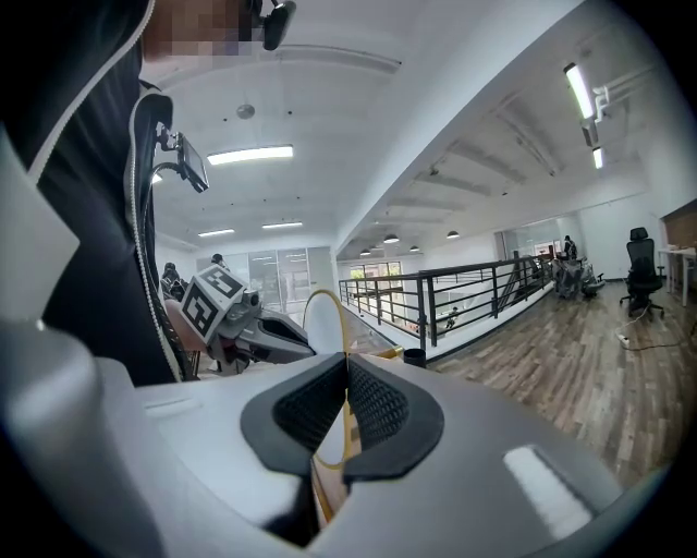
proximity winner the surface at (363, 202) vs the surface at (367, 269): surface at (363, 202)
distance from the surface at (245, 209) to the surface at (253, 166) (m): 2.4
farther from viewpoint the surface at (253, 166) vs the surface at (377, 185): surface at (253, 166)
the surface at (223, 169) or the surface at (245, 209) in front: surface at (223, 169)
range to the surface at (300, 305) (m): 5.7
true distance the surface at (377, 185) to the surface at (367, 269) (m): 4.5
